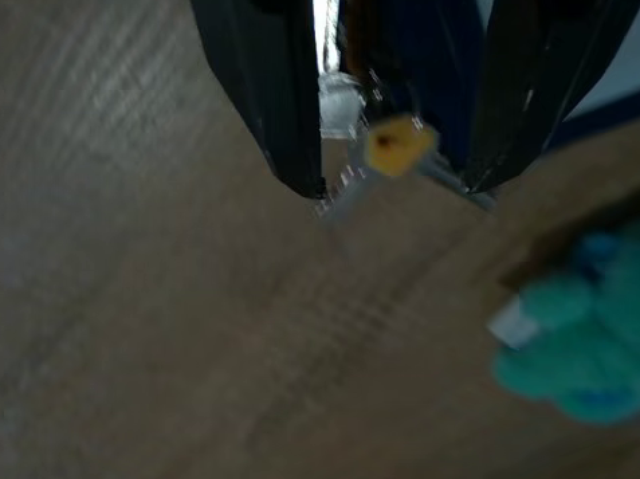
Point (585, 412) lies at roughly 20.3cm from the camera.
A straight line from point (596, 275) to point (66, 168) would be 17.6cm long.
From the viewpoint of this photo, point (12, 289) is 19.7cm away.
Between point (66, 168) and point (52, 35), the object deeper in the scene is point (66, 168).
